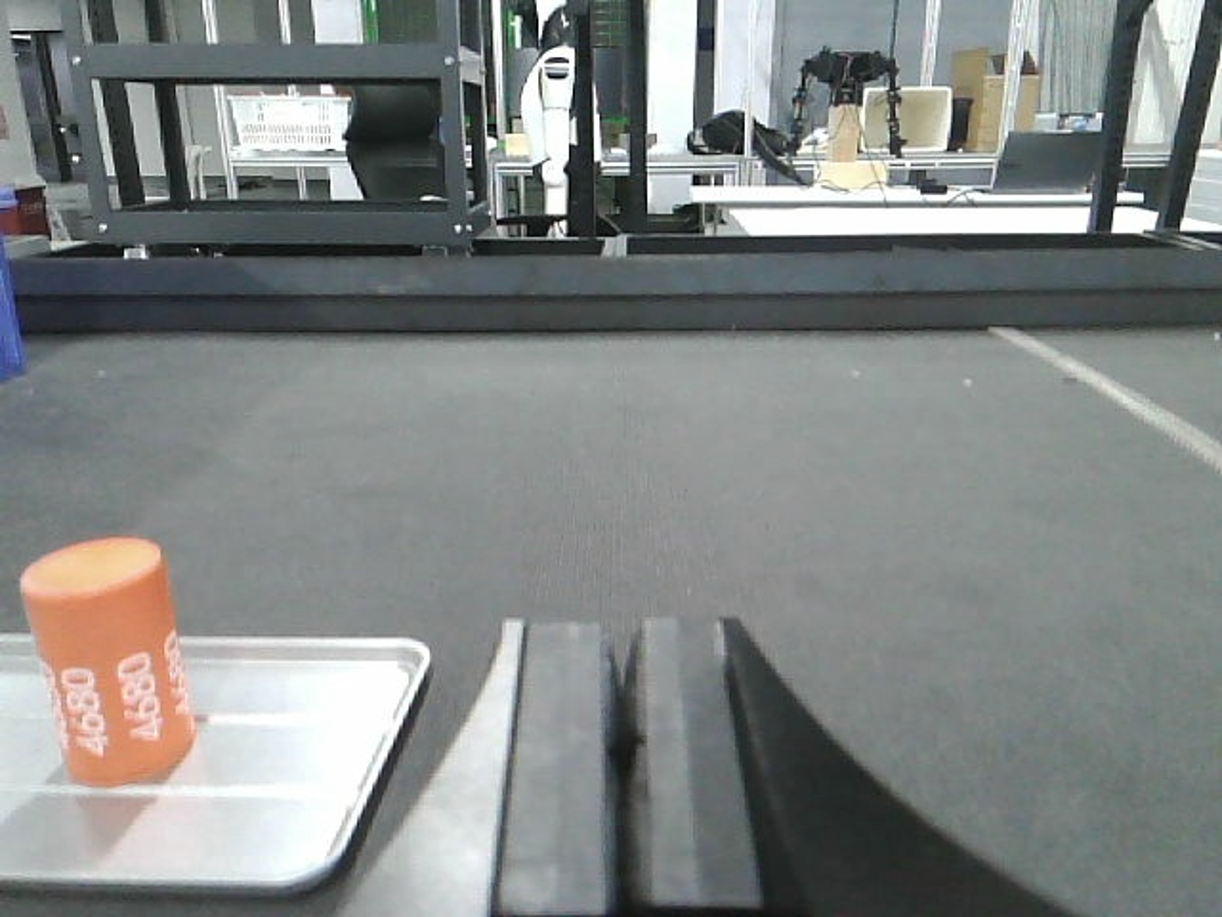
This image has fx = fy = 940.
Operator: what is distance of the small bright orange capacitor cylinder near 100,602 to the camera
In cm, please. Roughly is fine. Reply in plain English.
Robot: From the viewpoint of this photo, the small bright orange capacitor cylinder near 100,602 is 33 centimeters away.
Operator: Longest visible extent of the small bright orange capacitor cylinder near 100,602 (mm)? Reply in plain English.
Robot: Physically, the small bright orange capacitor cylinder near 100,602 is about 90 millimeters in length.
